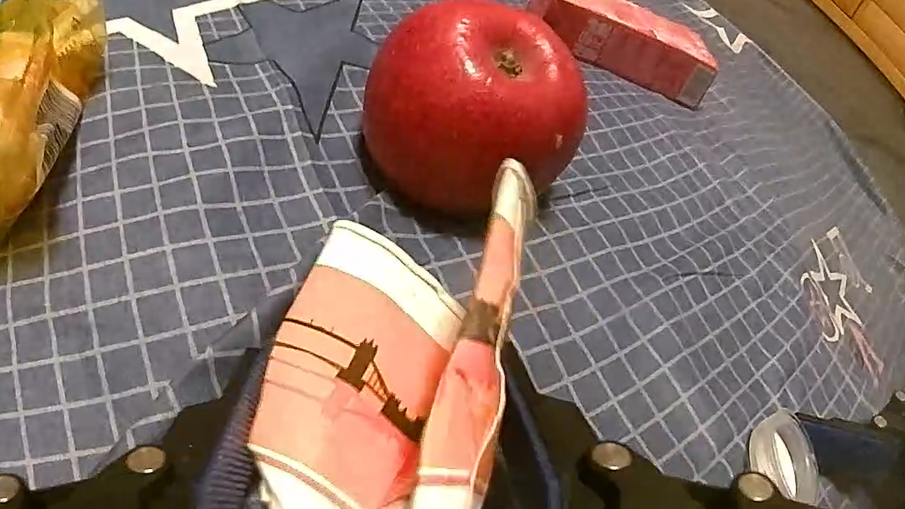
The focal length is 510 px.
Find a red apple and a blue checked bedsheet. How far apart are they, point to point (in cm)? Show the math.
Red apple: at (472, 102), depth ≈ 13.8 cm
Blue checked bedsheet: at (208, 229), depth ≈ 14.1 cm
Difference across the image ≈ 8.3 cm
Depth difference = 14.1 - 13.8 = 0.3 cm
Distance = √(difference across the image² + depth difference²) = √(8.3² + 0.3²) = 8.3 cm
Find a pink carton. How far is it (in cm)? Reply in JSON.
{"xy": [626, 37], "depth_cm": 26.5}
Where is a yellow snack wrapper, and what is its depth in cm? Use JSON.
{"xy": [14, 121], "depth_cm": 11.4}
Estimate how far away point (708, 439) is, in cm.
13.6
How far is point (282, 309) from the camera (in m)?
0.130
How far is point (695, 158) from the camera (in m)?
0.241
